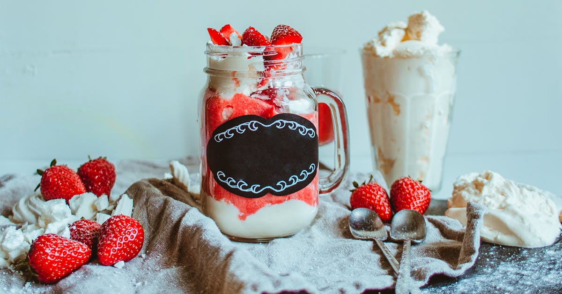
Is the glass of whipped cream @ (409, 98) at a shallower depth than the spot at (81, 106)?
Yes.

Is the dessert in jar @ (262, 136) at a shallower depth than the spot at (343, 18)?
Yes.

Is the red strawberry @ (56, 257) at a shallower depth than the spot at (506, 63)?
Yes.

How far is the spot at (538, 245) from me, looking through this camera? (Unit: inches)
23.5

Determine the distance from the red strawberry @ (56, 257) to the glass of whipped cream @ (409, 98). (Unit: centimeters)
34.9

